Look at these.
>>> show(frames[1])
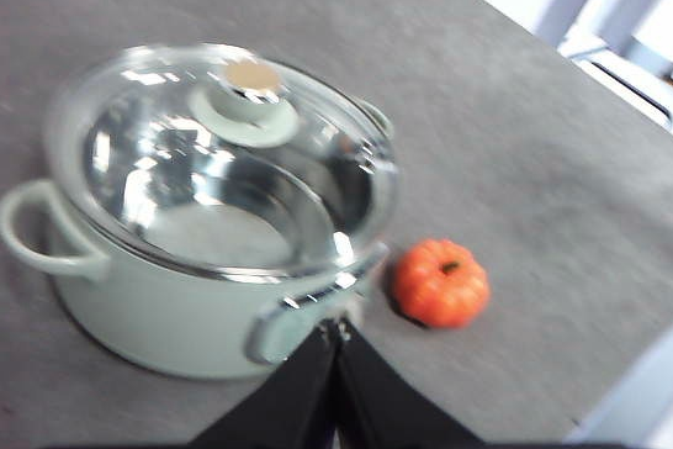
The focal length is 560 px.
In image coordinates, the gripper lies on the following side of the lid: right.
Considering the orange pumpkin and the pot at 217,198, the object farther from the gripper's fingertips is the pot.
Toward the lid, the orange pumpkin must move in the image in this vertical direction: up.
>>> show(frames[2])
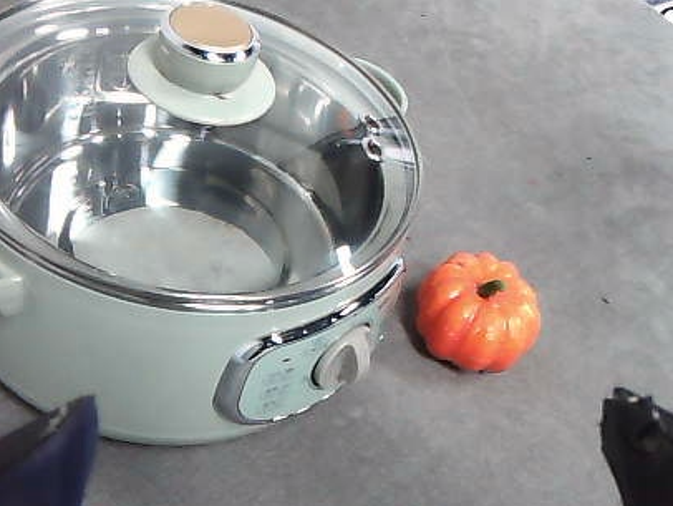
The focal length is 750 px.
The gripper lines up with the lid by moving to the left.
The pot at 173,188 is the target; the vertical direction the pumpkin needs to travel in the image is up.
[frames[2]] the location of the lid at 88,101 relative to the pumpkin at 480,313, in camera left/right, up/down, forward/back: 9.3 in left, 5.0 in up and 1.4 in back
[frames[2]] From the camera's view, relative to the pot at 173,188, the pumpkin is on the right.
